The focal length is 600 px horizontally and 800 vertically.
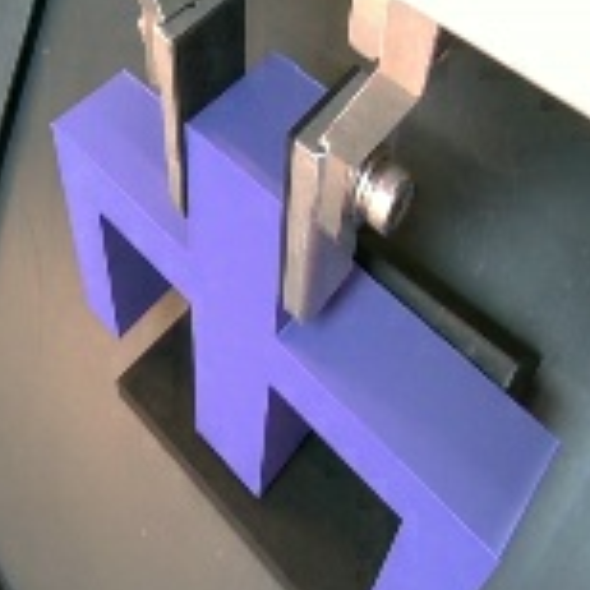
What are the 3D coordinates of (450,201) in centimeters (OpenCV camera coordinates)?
(5.1, -2.3, 20.9)

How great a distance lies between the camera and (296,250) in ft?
0.42

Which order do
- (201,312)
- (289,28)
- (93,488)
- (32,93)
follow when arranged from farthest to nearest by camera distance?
1. (32,93)
2. (93,488)
3. (289,28)
4. (201,312)

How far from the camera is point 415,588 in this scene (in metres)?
0.15

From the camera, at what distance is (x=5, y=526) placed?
1.033 ft

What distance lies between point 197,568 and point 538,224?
16.7 centimetres

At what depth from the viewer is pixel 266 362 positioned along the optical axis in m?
0.16

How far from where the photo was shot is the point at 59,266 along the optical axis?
297 mm

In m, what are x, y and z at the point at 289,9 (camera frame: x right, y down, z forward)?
(-0.003, -0.083, 0.239)

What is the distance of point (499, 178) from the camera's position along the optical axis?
0.20m

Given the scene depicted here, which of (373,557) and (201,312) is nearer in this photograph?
(201,312)

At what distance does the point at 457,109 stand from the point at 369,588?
0.12m

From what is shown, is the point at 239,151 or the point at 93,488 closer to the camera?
the point at 239,151

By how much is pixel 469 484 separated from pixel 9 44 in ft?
0.91

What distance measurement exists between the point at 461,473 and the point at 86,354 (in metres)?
0.20

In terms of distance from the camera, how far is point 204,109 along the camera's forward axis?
142 millimetres

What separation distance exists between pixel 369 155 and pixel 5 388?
10.85 inches

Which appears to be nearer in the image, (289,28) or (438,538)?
(438,538)

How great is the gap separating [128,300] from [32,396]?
120mm

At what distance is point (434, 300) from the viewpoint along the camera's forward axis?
0.16 m

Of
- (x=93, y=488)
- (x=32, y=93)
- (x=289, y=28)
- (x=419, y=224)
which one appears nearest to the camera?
(x=419, y=224)

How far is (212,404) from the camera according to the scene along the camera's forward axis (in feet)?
0.63

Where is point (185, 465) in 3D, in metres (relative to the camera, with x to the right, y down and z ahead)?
(-0.039, 0.046, 0.211)
